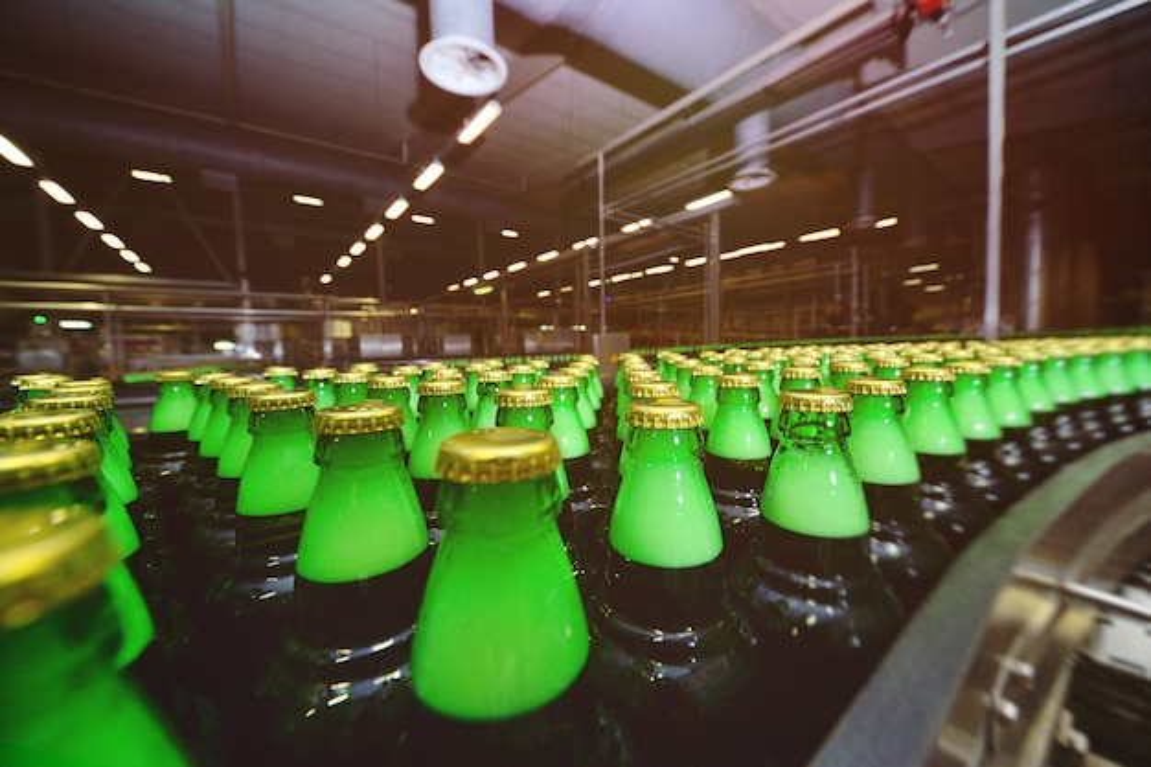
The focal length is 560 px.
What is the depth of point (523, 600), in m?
0.147
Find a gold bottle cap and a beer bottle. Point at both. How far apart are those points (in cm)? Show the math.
Gold bottle cap: at (497, 455), depth ≈ 14.5 cm
Beer bottle: at (894, 492), depth ≈ 27.6 cm
Difference across the image ≈ 18.2 cm
Depth difference = 27.6 - 14.5 = 13.1 cm
Total distance = √(difference across the image² + depth difference²) = √(18.2² + 13.1²) = 22.4 cm
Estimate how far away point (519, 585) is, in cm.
14.8
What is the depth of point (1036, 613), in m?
0.252
